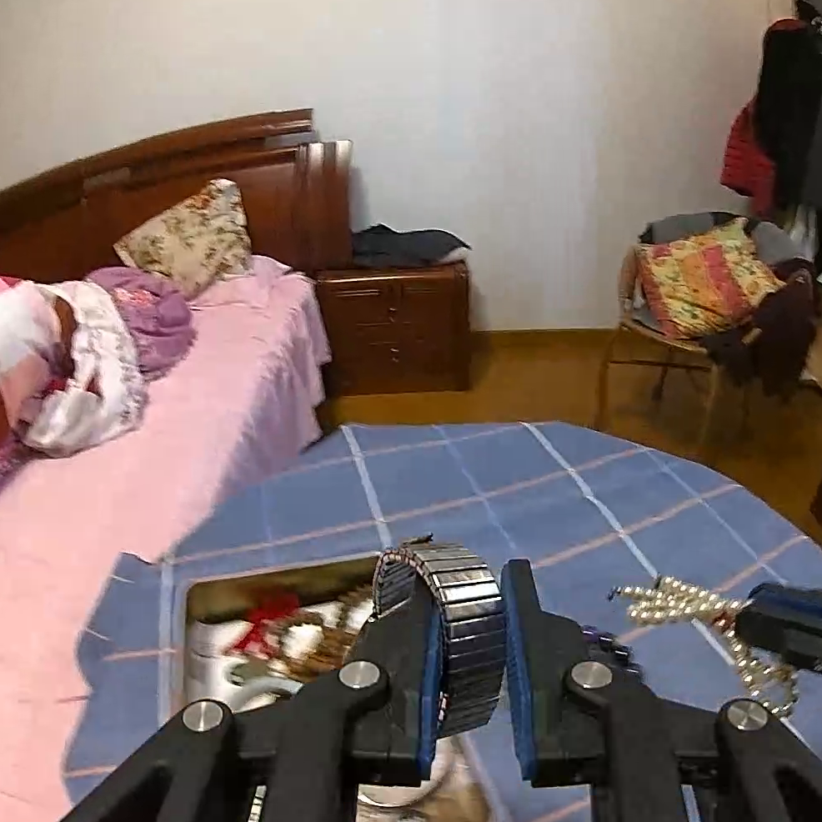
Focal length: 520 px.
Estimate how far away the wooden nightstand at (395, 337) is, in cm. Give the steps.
Actual size ≈ 44.2 cm
Edge pixels: (391, 269), (399, 391)
Size in pixels = √((399 − 391)² + (391 − 269)²) = 122 px
Depth = focal length × actual size ÷ size in pixels = 520 × 44.2 ÷ 122 = 188.4 cm
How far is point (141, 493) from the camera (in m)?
0.673
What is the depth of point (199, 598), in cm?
30.2
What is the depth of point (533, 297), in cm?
219.9
